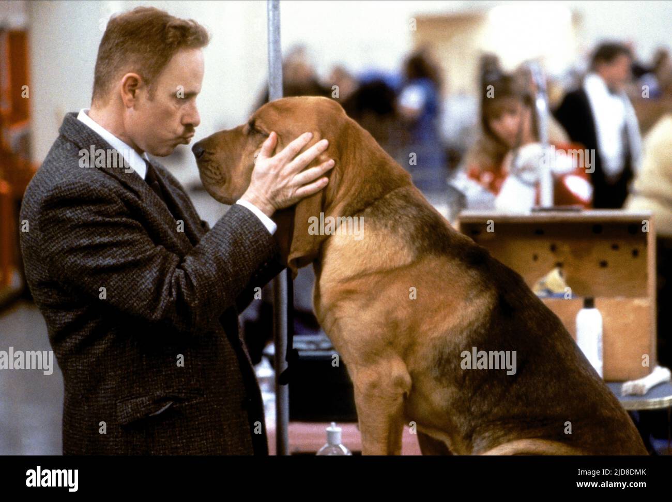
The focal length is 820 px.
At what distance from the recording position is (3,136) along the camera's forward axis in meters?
6.05

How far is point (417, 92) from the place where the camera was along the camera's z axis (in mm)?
7035

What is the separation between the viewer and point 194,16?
3932 mm

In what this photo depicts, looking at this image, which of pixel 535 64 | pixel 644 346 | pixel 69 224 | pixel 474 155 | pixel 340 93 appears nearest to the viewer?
pixel 69 224

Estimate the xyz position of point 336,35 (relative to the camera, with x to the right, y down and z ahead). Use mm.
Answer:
(2, -1686, 6438)

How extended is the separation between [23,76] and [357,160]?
4.22m

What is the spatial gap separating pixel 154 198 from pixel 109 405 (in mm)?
515

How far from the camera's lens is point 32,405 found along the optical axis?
525cm

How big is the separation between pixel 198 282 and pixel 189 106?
1.51ft

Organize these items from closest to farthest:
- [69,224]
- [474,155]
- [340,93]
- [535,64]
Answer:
[69,224]
[535,64]
[474,155]
[340,93]

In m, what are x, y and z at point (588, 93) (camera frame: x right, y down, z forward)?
(1.70, -1.06, 5.55)

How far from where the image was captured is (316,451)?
8.97 feet

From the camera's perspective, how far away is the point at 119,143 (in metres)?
2.04

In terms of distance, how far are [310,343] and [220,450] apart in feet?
3.26

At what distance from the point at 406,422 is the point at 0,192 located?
18.3 ft

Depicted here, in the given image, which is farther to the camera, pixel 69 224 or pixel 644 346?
pixel 644 346

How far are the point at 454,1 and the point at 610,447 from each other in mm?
5187

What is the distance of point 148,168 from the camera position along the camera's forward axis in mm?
2150

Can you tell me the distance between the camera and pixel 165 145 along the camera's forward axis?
2082 millimetres

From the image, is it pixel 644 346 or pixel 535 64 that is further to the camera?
pixel 535 64

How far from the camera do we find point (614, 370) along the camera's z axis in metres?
2.68

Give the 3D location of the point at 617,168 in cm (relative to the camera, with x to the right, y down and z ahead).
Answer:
(176, -52, 514)

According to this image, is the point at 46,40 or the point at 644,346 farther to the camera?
the point at 46,40
